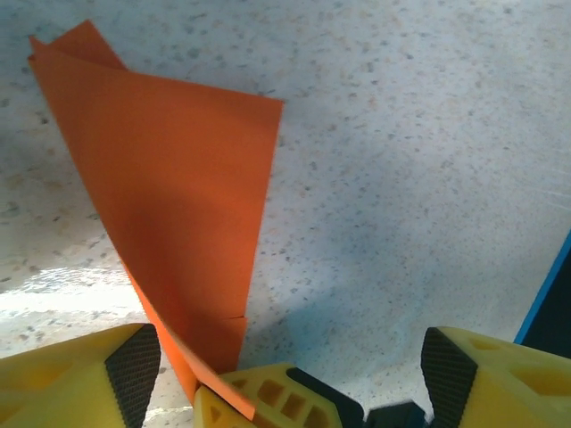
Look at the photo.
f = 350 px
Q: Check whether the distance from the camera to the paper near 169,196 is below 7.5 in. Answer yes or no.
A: Yes.
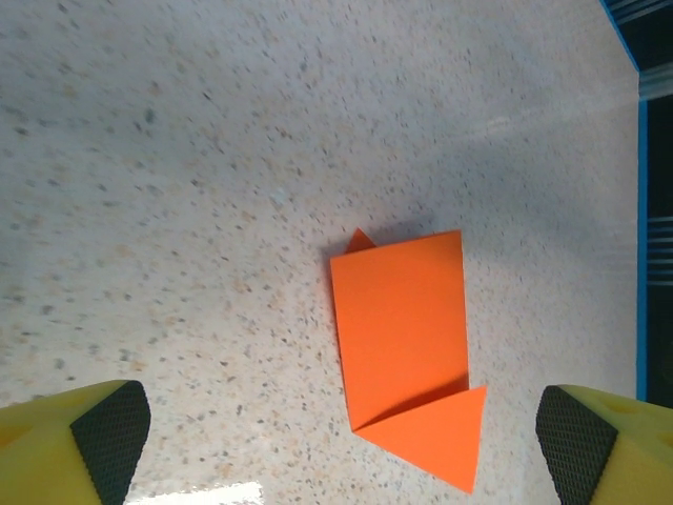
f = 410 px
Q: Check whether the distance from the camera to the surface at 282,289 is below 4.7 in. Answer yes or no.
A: No.
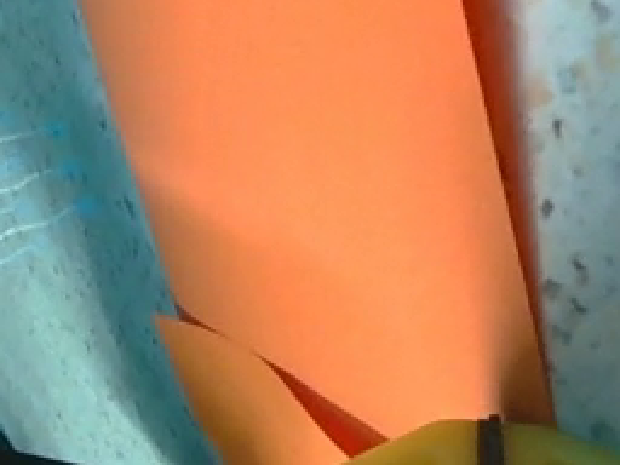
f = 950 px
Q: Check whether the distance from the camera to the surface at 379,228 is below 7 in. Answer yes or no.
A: Yes.
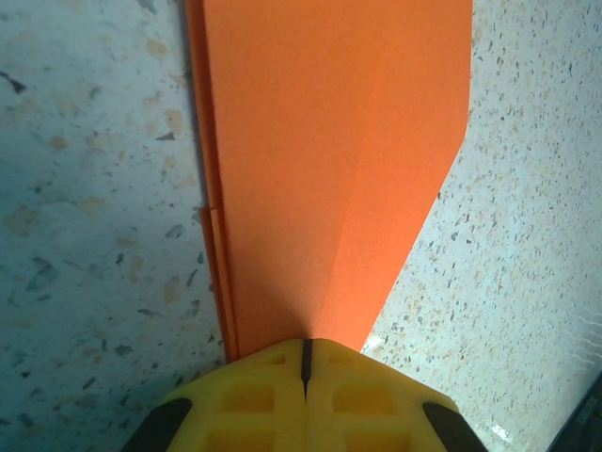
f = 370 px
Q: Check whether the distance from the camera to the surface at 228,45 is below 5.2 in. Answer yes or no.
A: Yes.
